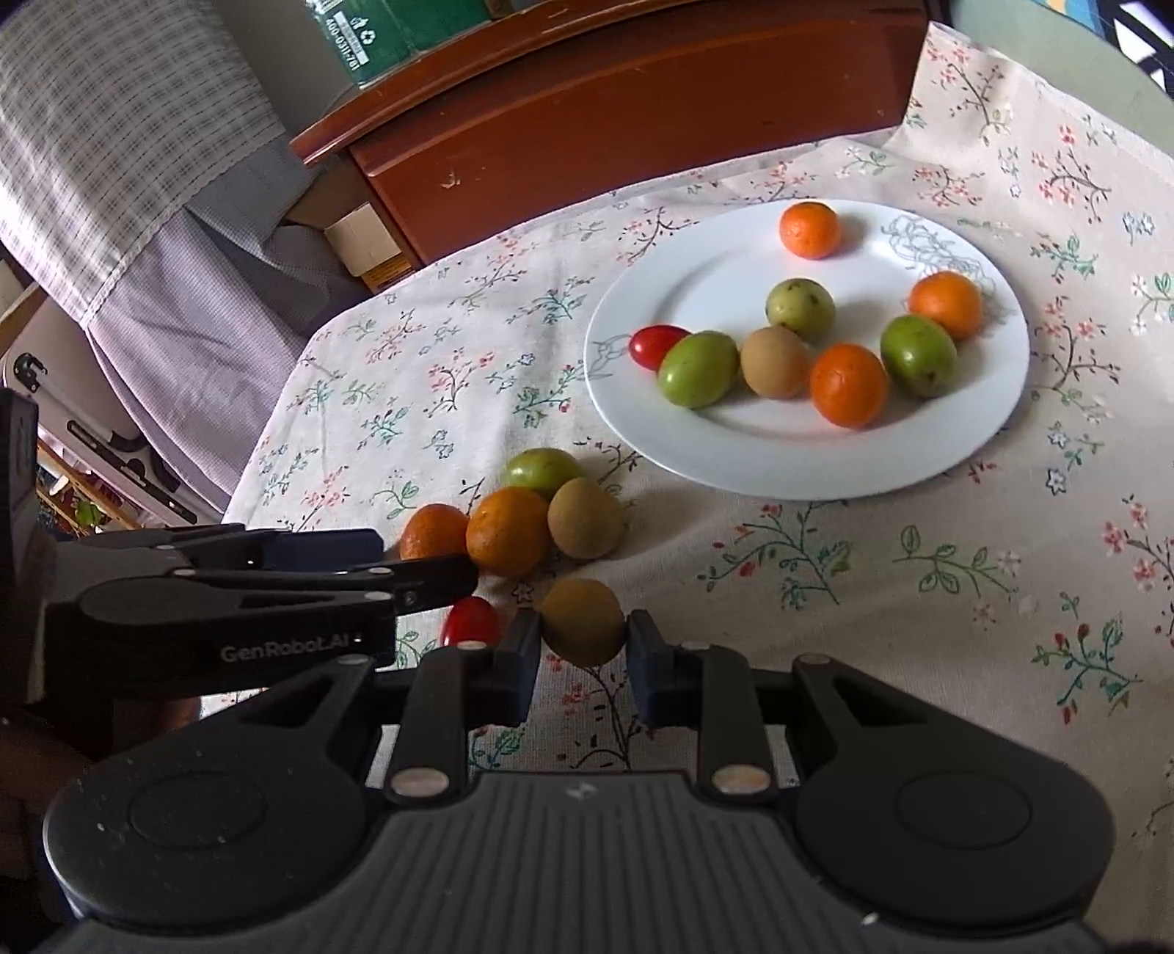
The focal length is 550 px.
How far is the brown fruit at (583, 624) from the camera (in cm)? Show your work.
True size ~ 2.4 cm
Edges: (575, 578), (591, 666)
Apparent size = sqrt((591 - 575)**2 + (666 - 578)**2) = 89 px
Depth = focal length * true size / apparent size = 550 * 2.4 / 89 = 14.8 cm
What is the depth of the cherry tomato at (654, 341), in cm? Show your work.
True size ~ 2.2 cm
Edges: (636, 363), (669, 325)
Apparent size = sqrt((669 - 636)**2 + (363 - 325)**2) = 50 px
Depth = focal length * true size / apparent size = 550 * 2.2 / 50 = 24.2 cm
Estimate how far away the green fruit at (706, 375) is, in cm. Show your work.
True size ~ 2.7 cm
Edges: (675, 345), (724, 393)
Apparent size = sqrt((724 - 675)**2 + (393 - 345)**2) = 69 px
Depth = focal length * true size / apparent size = 550 * 2.7 / 69 = 21.5 cm
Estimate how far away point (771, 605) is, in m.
0.17
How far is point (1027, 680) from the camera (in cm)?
11.4
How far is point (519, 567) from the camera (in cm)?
19.8
